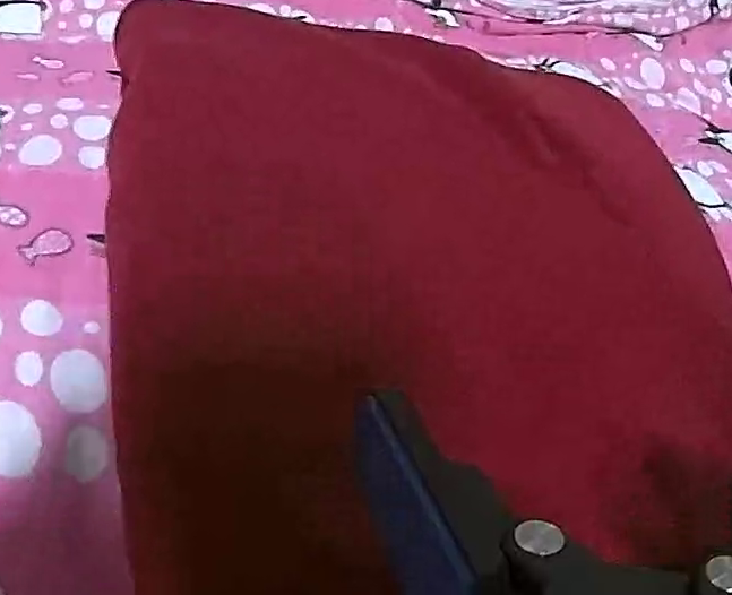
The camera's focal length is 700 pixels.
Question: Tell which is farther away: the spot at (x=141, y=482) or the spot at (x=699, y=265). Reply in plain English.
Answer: The spot at (x=699, y=265).

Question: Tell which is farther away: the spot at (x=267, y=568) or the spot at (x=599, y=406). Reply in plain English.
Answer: The spot at (x=599, y=406).

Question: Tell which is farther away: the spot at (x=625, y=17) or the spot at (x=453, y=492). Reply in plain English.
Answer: The spot at (x=625, y=17).

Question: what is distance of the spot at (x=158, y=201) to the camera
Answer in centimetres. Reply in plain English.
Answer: Roughly 17.8 cm.

